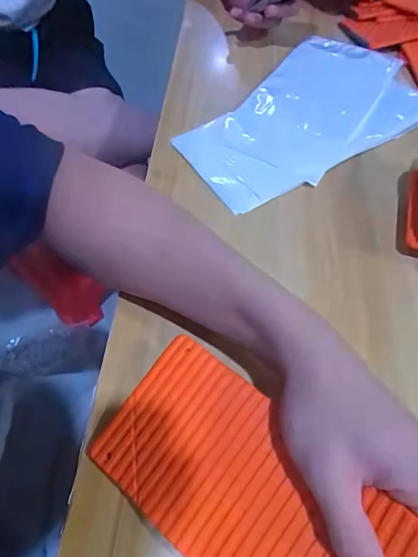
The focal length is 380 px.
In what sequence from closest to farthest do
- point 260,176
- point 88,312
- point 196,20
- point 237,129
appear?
point 260,176 → point 237,129 → point 196,20 → point 88,312

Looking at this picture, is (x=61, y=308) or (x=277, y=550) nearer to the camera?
(x=277, y=550)

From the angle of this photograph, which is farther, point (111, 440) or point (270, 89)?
point (270, 89)

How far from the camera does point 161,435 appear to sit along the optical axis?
0.24m

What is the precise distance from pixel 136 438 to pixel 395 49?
62.8cm

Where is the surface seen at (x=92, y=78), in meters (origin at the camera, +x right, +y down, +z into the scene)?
(-0.225, -0.386, 0.745)

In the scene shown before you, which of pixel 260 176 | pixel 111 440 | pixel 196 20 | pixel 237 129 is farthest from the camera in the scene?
pixel 196 20

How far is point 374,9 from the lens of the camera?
0.59 meters

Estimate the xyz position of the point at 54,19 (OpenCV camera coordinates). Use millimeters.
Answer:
(-270, -454, 680)

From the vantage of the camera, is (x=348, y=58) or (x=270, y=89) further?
(x=348, y=58)

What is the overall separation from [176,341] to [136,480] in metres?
0.09

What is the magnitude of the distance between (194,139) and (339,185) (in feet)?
0.53

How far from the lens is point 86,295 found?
101.2 centimetres

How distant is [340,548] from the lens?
17.5 centimetres

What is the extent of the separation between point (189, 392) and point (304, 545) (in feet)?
0.34

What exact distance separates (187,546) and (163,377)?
96mm

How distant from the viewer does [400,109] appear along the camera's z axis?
441mm

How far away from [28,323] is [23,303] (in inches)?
2.21

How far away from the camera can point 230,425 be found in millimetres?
230

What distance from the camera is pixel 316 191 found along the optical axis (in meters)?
0.39

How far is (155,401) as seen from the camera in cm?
24.8

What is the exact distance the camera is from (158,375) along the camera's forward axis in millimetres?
253

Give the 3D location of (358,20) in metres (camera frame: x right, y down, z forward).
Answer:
(0.232, -0.402, 0.593)
